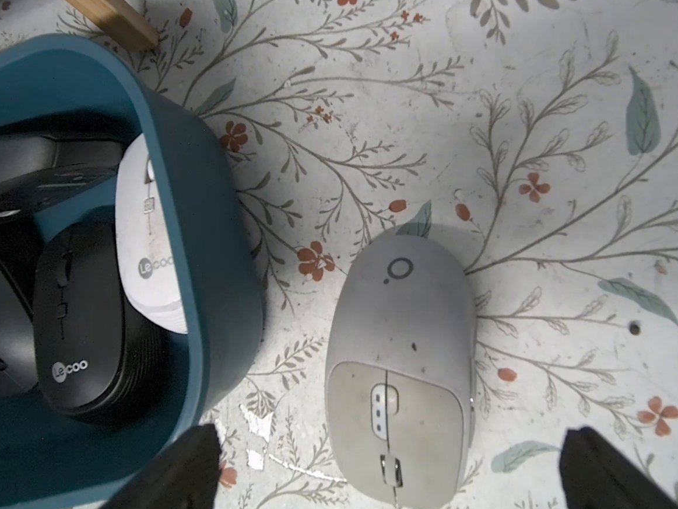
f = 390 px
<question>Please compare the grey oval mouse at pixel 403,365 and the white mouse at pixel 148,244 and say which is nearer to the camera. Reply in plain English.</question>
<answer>Of the grey oval mouse at pixel 403,365 and the white mouse at pixel 148,244, the camera is closer to the grey oval mouse.</answer>
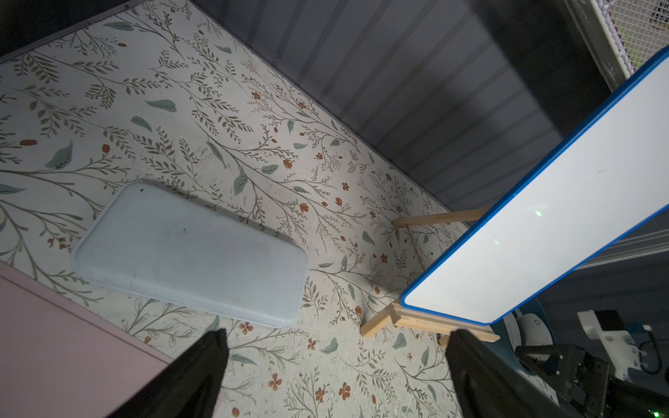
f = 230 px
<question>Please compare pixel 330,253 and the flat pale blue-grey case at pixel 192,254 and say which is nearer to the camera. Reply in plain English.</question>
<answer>Of pixel 330,253 and the flat pale blue-grey case at pixel 192,254, the camera is closer to the flat pale blue-grey case at pixel 192,254.</answer>
